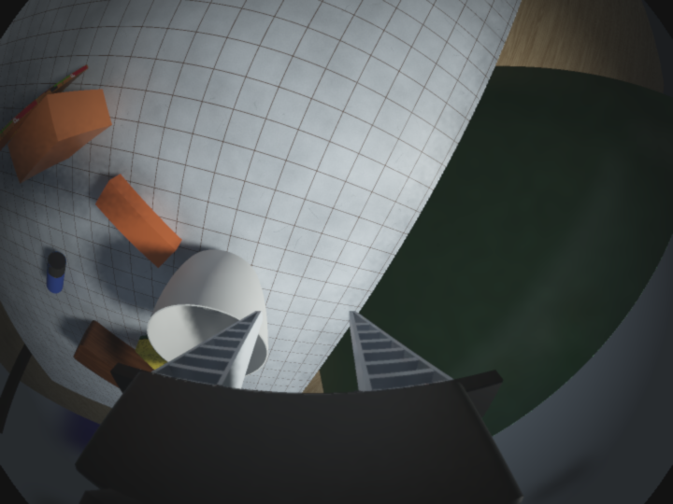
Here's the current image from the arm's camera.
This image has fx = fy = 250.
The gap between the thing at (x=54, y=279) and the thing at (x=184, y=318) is 153 millimetres.
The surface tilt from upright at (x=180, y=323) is 7 deg.
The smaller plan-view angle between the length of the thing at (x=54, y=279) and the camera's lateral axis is 40 deg.
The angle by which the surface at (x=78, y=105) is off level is 90 deg.
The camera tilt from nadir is 35 deg.
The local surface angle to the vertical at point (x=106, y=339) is 0 deg.
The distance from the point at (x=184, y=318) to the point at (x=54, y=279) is 181 millimetres.
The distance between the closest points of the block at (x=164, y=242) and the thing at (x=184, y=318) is 13 millimetres.
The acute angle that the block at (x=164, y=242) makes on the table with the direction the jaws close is 57 deg.
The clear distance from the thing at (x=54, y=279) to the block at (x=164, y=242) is 115 millimetres.
